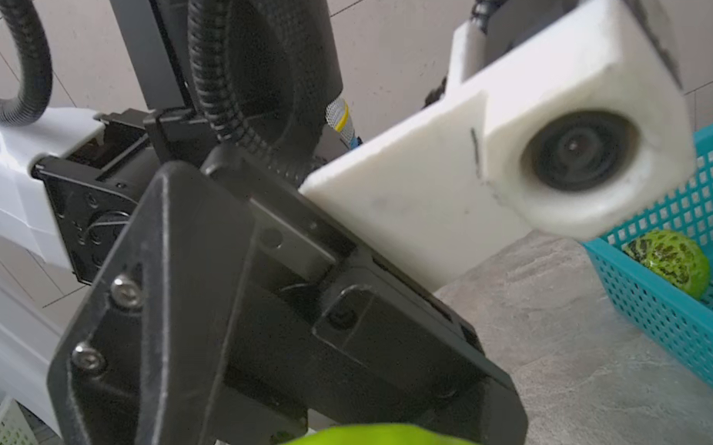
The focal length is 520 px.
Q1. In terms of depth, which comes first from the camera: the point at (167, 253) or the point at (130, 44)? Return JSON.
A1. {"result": "point at (167, 253)"}

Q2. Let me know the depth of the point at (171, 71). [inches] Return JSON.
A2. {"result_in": 7.8}

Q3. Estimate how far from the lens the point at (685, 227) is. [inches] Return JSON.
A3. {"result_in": 20.2}

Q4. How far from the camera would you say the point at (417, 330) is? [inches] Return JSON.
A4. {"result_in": 5.2}

